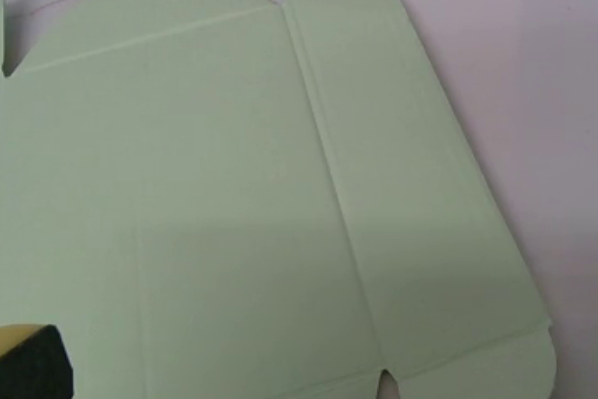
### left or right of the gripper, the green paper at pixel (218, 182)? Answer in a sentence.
In the photo, the green paper at pixel (218, 182) is found to the left of the gripper.

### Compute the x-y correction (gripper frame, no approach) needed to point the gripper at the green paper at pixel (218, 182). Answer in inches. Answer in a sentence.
To line the gripper up with the green paper at pixel (218, 182) in its own frame, it should move 2.0 in to the left and 1.2 in down.

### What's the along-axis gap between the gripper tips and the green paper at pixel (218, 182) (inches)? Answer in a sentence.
The remaining forward travel before the fingers are even with the green paper at pixel (218, 182) is 3.9 in.

